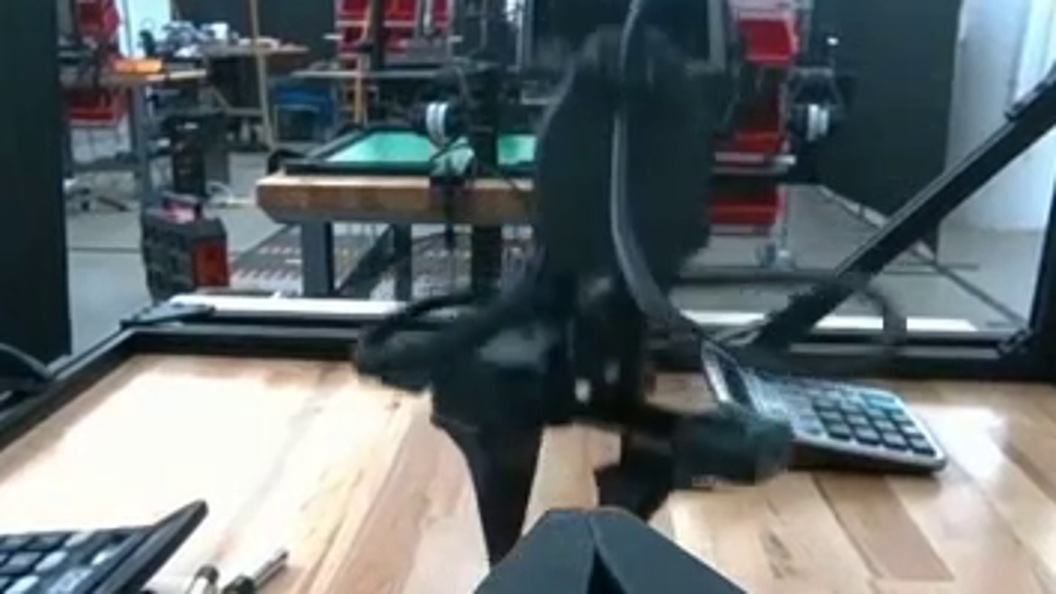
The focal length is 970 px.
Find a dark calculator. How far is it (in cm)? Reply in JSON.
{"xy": [854, 425], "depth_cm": 59.5}
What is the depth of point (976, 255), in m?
4.911
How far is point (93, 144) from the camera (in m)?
4.742
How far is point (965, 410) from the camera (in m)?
0.681
